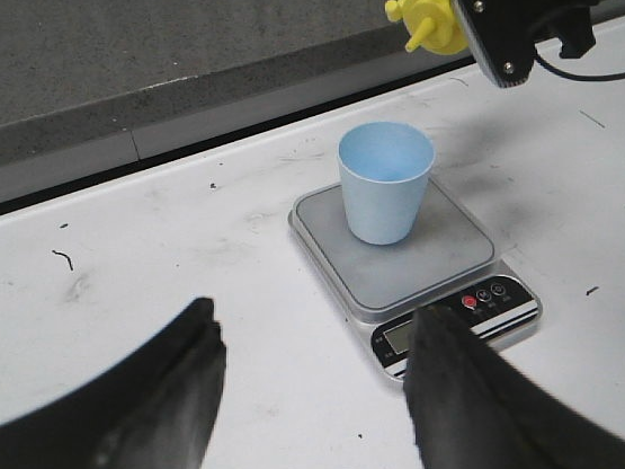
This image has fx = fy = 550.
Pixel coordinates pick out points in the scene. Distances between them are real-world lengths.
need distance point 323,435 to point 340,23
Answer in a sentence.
The distance of point 323,435 from point 340,23 is about 43.9 cm.
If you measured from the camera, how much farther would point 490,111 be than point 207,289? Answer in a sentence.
Depth-wise, point 490,111 exceeds point 207,289 by 17.1 cm.
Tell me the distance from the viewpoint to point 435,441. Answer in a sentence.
The image puts point 435,441 at a depth of 10.7 cm.
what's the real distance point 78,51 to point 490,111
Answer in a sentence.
Point 78,51 and point 490,111 sit about 46.7 cm from each other.
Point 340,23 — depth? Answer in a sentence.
Relative to the camera, point 340,23 sits at a depth of 61.6 cm.
